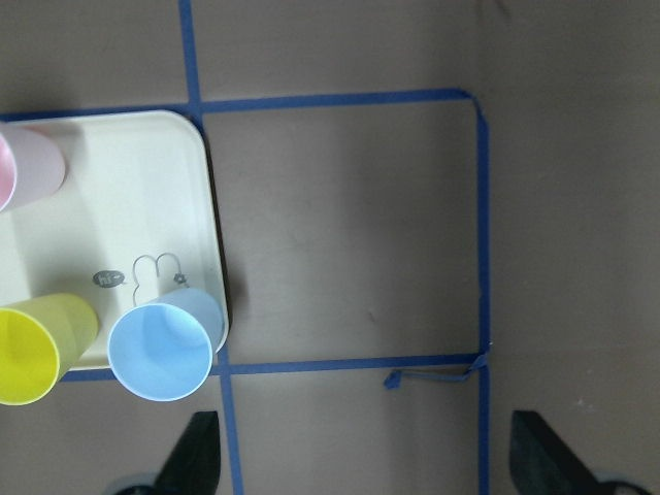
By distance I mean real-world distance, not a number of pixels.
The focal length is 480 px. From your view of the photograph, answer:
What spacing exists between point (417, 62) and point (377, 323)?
22.8cm

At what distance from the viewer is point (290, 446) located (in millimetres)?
461

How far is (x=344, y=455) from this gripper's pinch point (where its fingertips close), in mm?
333

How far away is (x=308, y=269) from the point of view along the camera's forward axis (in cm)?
42.9

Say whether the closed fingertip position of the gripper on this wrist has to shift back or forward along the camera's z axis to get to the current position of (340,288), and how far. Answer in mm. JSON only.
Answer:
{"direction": "forward", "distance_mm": 272}

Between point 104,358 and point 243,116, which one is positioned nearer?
point 243,116

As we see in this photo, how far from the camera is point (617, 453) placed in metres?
0.46

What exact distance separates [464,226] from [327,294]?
136 millimetres

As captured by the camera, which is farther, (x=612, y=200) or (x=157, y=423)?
(x=157, y=423)

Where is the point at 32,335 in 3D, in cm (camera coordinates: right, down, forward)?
(-25.9, 7.4, 41.2)

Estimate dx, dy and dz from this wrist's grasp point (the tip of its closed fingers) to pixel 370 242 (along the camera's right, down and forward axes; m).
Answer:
(0.021, -0.063, 0.264)

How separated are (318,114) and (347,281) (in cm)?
14.7

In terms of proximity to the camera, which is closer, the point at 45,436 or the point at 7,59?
the point at 7,59

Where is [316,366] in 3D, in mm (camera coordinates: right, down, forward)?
(-15, 109, 446)

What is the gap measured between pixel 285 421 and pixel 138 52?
352 mm

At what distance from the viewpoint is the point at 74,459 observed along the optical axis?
1.524 ft

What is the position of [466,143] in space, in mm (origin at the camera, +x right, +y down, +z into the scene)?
(114, -90, 408)

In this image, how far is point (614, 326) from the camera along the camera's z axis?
17.27 inches

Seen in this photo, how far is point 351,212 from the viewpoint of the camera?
16.51 inches

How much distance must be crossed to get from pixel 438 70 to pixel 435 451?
13.75 inches

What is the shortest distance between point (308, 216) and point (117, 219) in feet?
0.55

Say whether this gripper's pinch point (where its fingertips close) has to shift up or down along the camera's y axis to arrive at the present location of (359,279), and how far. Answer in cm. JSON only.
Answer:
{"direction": "up", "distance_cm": 3.0}

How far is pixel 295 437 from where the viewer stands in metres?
0.46

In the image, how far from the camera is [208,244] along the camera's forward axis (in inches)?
16.64

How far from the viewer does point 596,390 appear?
450 millimetres
